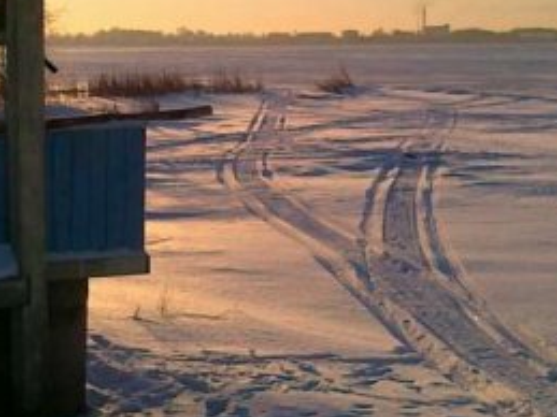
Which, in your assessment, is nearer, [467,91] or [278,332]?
[278,332]

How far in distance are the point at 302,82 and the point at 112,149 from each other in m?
43.7

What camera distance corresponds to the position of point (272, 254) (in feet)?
37.1

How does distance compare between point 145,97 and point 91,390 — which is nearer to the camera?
point 91,390

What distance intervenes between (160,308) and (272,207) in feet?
18.3

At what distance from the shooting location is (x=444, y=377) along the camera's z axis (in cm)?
721

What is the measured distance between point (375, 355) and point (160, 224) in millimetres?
5995

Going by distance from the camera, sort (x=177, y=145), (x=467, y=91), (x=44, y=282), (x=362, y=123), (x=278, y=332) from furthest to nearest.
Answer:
(x=467, y=91) > (x=362, y=123) > (x=177, y=145) > (x=278, y=332) > (x=44, y=282)

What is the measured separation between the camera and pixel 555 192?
1502cm

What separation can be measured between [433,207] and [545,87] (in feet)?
104

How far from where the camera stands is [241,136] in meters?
23.7

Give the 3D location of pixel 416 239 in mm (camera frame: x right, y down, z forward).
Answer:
(1580, 346, 11968)

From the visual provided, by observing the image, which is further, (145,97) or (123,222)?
(145,97)

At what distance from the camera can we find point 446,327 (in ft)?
27.6

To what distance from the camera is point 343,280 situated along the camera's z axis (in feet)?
33.3

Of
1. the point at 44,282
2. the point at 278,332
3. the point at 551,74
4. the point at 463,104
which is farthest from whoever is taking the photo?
the point at 551,74

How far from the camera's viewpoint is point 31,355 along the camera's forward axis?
20.0 ft

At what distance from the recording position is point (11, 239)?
6.07 meters

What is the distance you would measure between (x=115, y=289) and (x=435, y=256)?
11.4 ft

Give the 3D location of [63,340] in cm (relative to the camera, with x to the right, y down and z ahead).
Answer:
(-133, 81, 628)

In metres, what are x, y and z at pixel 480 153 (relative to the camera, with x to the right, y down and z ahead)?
(3.90, -1.08, 19.98)

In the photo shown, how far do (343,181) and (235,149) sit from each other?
494 cm

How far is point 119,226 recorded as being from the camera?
21.1 feet
